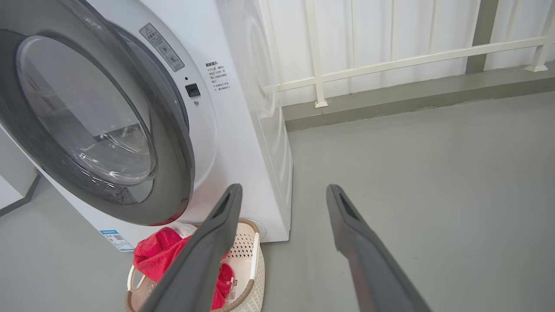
Measured point to point, the white railing seen at (391,63) and pixel (289,101) are 58.5cm apart.
The distance between the lens and pixel (383,80) is 126.2cm.
The distance of pixel (61,284) from pixel (393,164) is about 120.9cm.
Seen from the camera, pixel (252,139) lies at a depth of 42.0cm.
The white railing seen at (391,63) sits 111.7cm from the camera.
In camera coordinates, pixel (396,43) has a depth of 110.2cm.
The z-distance from the camera to pixel (100,241) is 79.7cm.
